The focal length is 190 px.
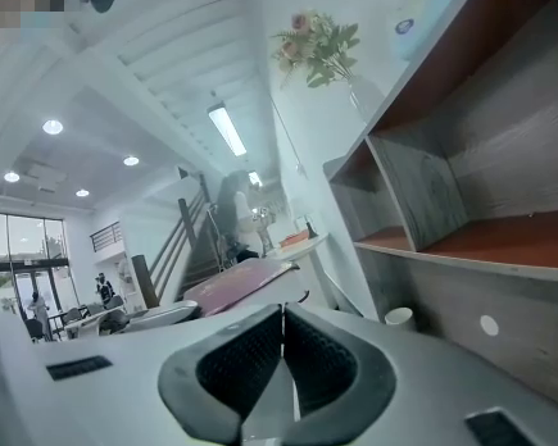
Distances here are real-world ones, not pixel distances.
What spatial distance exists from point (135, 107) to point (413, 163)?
2.365 m

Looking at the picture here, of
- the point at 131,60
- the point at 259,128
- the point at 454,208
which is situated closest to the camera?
the point at 454,208

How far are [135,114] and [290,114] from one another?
1685 mm

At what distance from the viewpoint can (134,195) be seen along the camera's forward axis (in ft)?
9.839

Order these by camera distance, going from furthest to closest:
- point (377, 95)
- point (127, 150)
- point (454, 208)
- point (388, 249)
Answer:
point (127, 150), point (388, 249), point (377, 95), point (454, 208)

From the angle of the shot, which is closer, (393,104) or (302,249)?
(393,104)

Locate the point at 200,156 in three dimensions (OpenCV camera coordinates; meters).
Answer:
(-1.347, -1.117, 3.085)

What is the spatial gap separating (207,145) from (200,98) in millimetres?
1141

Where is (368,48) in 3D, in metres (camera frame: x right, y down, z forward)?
(0.186, -0.362, 0.290)

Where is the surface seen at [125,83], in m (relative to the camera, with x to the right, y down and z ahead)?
(-1.383, -1.204, 1.211)

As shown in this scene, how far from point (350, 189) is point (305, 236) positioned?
1.195 m

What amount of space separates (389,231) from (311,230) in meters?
1.197

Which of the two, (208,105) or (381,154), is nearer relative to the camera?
(381,154)

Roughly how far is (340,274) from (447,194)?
1.609m

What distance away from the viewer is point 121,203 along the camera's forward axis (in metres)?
2.870

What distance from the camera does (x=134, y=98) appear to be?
1.413 meters

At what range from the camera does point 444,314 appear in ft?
1.304

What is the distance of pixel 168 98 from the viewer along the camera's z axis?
178.0 centimetres

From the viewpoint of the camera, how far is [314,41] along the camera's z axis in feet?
0.905

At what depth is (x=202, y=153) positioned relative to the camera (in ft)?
9.991

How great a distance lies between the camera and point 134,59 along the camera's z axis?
3.726 ft

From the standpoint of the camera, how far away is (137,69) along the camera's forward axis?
4.138 ft

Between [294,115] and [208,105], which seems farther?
[208,105]
